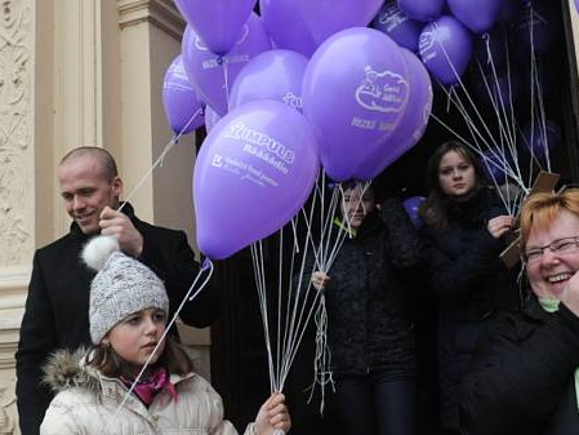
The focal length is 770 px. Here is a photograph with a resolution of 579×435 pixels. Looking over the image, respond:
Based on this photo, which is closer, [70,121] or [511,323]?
[511,323]

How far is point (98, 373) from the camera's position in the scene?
217 centimetres

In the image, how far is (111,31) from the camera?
183 inches

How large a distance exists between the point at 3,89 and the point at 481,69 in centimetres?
289

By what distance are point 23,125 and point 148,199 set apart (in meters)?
0.88

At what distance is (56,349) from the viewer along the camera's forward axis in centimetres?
290

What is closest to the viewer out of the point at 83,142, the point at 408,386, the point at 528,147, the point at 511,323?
the point at 511,323

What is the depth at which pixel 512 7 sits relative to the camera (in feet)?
15.2

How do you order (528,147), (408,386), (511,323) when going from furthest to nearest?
(528,147), (408,386), (511,323)

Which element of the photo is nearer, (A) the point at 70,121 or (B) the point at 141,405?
(B) the point at 141,405

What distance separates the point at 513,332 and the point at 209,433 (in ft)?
3.03

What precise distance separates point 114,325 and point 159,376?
0.20 meters

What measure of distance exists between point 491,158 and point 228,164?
2.73 meters

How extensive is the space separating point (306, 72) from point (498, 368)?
118 cm

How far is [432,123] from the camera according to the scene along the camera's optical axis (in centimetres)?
694

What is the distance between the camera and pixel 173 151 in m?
4.59

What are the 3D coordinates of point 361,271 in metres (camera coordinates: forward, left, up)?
(3.61, -0.33, -0.25)

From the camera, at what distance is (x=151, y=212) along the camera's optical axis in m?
4.33

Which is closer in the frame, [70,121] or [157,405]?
[157,405]

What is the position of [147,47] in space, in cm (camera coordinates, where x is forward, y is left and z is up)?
(462, 86, 103)

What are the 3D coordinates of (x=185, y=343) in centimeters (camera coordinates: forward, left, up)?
(422, 57, -69)

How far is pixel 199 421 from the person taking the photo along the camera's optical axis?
227 cm

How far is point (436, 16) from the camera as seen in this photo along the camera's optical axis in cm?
457
